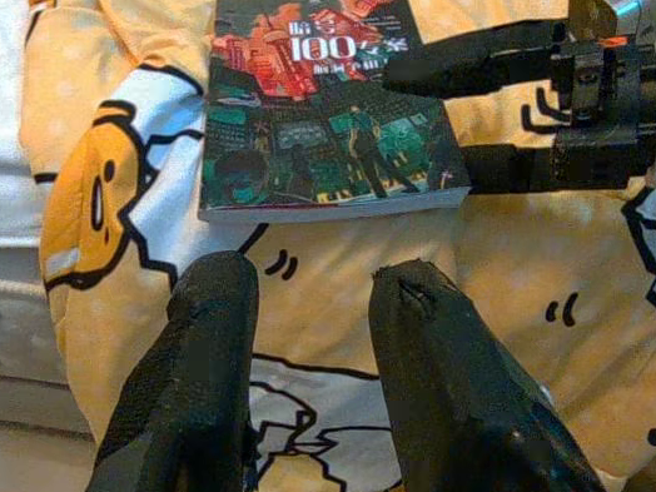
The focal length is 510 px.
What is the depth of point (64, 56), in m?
0.33
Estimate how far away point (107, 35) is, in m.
0.34
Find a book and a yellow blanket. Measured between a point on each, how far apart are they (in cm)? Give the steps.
Book: at (312, 143), depth ≈ 28.3 cm
Yellow blanket: at (562, 271), depth ≈ 29.2 cm
Gap across the image ≈ 16.2 cm
Depth gap = 29.2 − 28.3 = 0.9 cm
Distance = √(gap across the image² + depth gap²) = √(16.2² + 0.9²) = 16.2 cm
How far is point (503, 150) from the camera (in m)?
0.26
